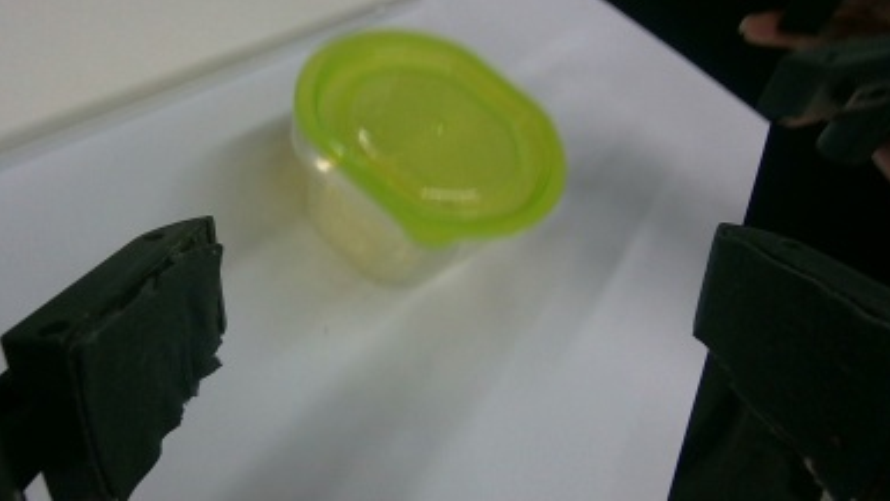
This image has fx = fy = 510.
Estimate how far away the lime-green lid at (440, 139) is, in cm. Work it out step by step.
True span: about 10.0 cm
Edge pixels: (332, 42), (532, 222)
Span in the image = sqrt((532 - 332)^2 + (222 - 42)^2) = 269 px
Depth = focal length * true span / span in the image = 510 * 10.0 / 269 = 19.0 cm
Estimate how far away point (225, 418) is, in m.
0.162
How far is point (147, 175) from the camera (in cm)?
20.3
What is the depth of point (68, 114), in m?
0.192
